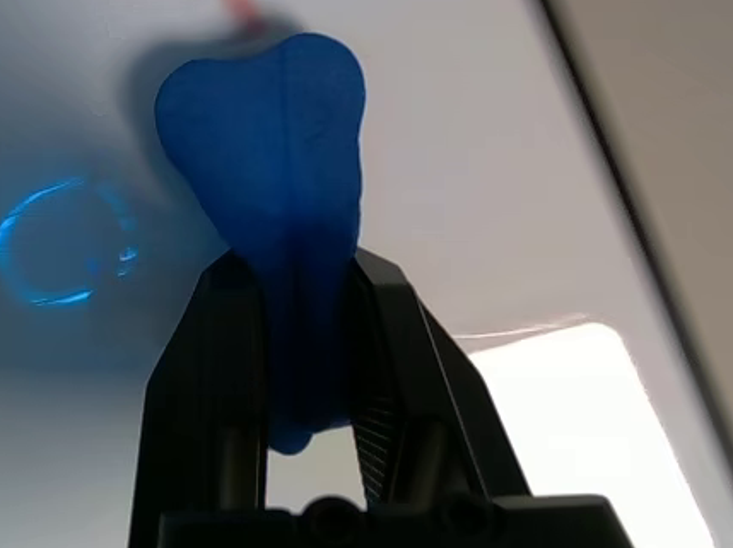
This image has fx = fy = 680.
Question: In this picture, how far from the camera is the surface at (322, 190)? Roughly is fine. Use a full sentence.
Answer: The surface at (322, 190) lies at roughly 12 centimeters from the camera.

Question: Which has the lower depth value, the surface at (228, 490) or the eraser near (267, 173)? Use a full sentence.
Answer: Weighing the surface at (228, 490) against the eraser near (267, 173) for camera distance, the nearer is the surface at (228, 490).

Question: Between the surface at (364, 297) and the surface at (376, 17), how much farther out is the latter? Roughly is fine. Use a full sentence.
Answer: Depth-wise, the surface at (376, 17) exceeds the surface at (364, 297) by 4 centimeters.

Question: What's the range from the camera to the surface at (359, 11)? Roughly is fine. Use a full sentence.
Answer: In camera coordinates, the surface at (359, 11) has a depth of 15 centimeters.

Question: Please tell me the depth of the surface at (274, 190) as seen from the camera. Roughly is fine. Use a full sentence.
Answer: The estimated depth of the surface at (274, 190) from the camera is 12 centimeters.

